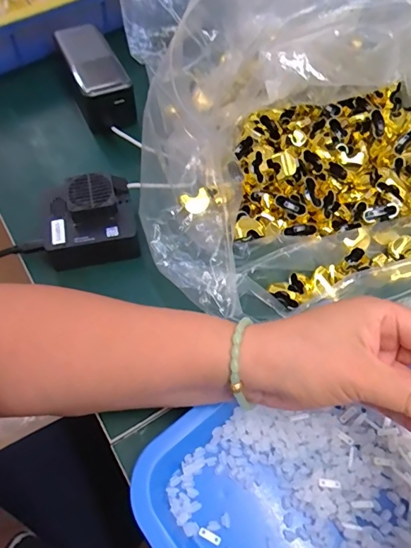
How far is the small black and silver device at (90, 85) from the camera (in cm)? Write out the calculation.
Endpoints: (77, 26), (120, 129)
Real size ~ 12.7 cm
Size in pixels = sqrt((120 - 77)**2 + (129 - 26)**2) = 112 px
Focal length ~ 430 px
Depth = focal length * real size / size in pixels = 430 * 12.7 / 112 = 48.8 cm
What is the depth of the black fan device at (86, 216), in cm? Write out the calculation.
Endpoints: (91, 172), (91, 265)
Real size ~ 8.3 cm
Size in pixels = 265 - 172 = 93 px
Depth = focal length * real size / size in pixels = 430 * 8.3 / 93 = 38.4 cm
